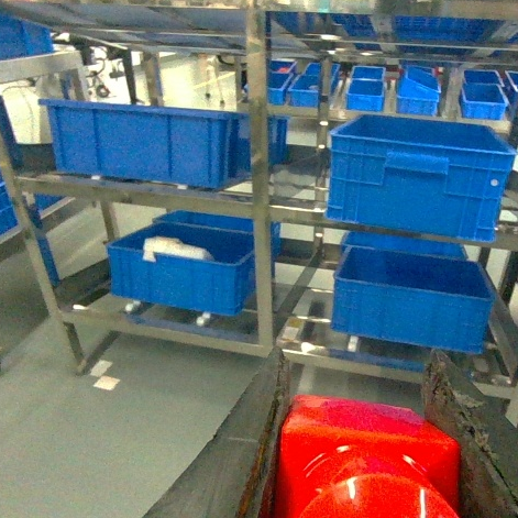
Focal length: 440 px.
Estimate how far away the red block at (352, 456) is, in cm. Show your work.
Real span ≈ 3.2 cm
Endpoints: (276, 456), (460, 456)
Span in pixels = 460 − 276 = 184 px
Depth = focal length × real span / span in pixels = 440 × 3.2 / 184 = 7.7 cm
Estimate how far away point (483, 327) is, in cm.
117.1
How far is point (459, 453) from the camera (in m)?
0.08
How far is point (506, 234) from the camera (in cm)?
87.9
